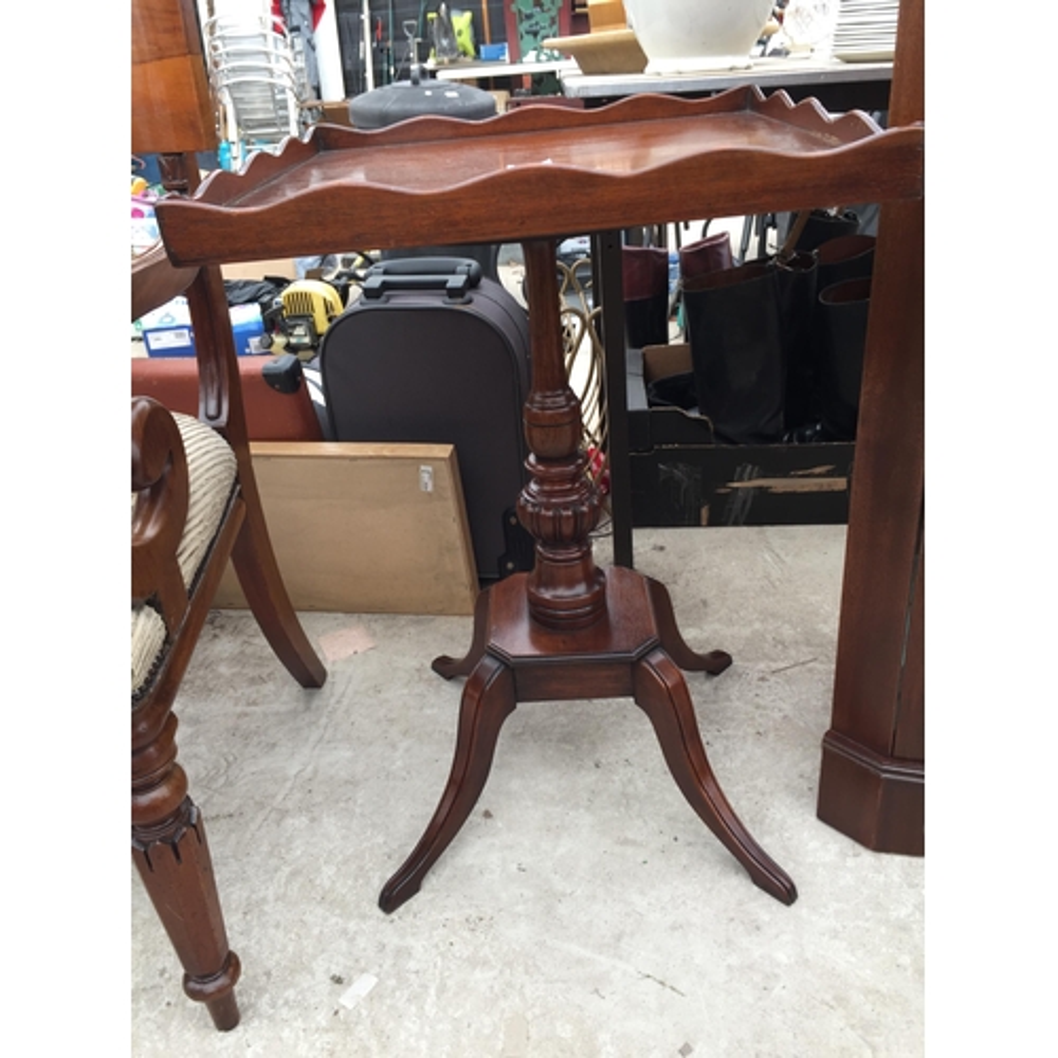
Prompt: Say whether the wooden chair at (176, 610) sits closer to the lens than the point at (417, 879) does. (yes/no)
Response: Yes

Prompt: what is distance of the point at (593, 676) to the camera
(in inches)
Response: 58.5

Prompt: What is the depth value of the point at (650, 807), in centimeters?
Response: 159.6

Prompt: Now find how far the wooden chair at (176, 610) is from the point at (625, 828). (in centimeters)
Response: 61.7

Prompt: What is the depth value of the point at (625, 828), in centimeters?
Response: 156.9

